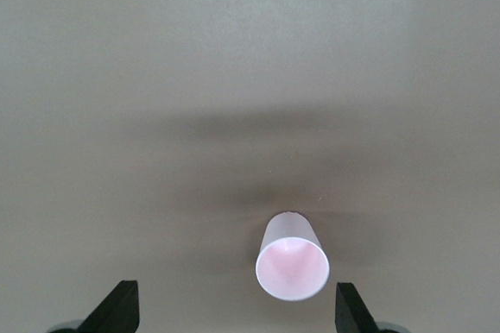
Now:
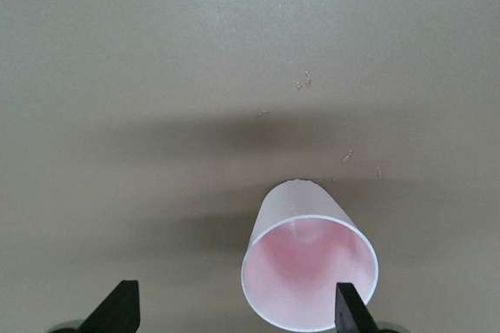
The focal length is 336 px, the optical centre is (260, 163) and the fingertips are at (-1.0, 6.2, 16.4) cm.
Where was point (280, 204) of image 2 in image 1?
[278, 229]
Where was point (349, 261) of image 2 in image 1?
[314, 268]
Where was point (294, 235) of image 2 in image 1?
[285, 248]
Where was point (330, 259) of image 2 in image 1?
[304, 265]
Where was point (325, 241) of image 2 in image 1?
[303, 253]
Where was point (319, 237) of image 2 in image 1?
[301, 249]
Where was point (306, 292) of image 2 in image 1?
[292, 281]
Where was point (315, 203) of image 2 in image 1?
[296, 230]
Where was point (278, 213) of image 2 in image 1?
[276, 234]
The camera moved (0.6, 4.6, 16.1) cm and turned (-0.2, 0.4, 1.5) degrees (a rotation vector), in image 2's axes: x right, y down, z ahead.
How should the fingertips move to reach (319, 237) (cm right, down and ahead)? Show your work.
Match in image 1: (301, 249)
Lens distortion: small
Without the rotation = (301, 249) rotated by (0.2, -0.4, -1.5) degrees = (301, 247)
Disparity in x = 301 - 319 = -18 px
Pixels from centre = 301 - 260 = 41 px
Depth = (focal length · move right - pixels from centre · move ahead) / disparity = (336 · 0.6 - 41 · 16.1) / (-18) = (201.6 - 660.1) / (-18) = -458.5 / (-18) = 25.5 cm
Right of the camera = (x - centre x) · depth / focal length = (319 - 260) · 25.5 / 336 = 4.5 cm
Down from the camera = (y - centre y) · depth / focal length = (237 - 163) · 25.5 / 336 = 5.6 cm
From the fingertips = (right, down, depth) - fingertips = (4.5, 5.6, 25.5) - (-1.0, 6.2, 16.4) = (5.5, -0.6, 9.1) cm
Between the fingers? no
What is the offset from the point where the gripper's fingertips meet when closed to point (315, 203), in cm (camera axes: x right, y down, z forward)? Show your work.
Match in image 1: (296, 230)
Lens distortion: small
Without the rotation = (296, 230) rotated by (0.2, -0.4, -1.5) degrees = (295, 228)
Disparity in y = 228 - 203 = 25 px
Pixels from centre = 228 - 163 = 65 px
Depth = (focal length · move down - pixels from centre · move ahead) / disparity = (336 · 4.6 - 65 · 16.1) / 25 = (1545.6 - 1046.5) / 25 = 499.1 / 25 = 20.0 cm
Right of the camera = (x - centre x) · depth / focal length = (315 - 260) · 20.0 / 336 = 3.3 cm
Down from the camera = (y - centre y) · depth / focal length = (203 - 163) · 20.0 / 336 = 2.4 cm
From the fingertips = (right, down, depth) - fingertips = (3.3, 2.4, 20.0) - (-1.0, 6.2, 16.4) = (4.3, -3.8, 3.6) cm
Between the fingers? no
